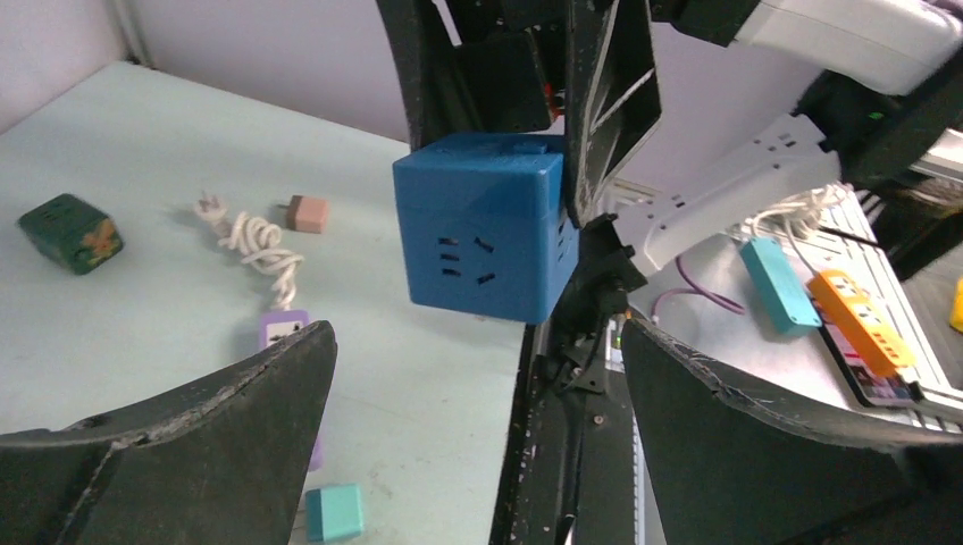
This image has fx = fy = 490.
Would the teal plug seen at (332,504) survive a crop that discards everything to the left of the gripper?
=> No.
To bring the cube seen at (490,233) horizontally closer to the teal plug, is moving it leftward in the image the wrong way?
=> No.
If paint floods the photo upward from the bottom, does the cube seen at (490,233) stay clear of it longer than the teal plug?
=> Yes.
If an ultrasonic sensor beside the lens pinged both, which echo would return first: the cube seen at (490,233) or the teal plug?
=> The cube.
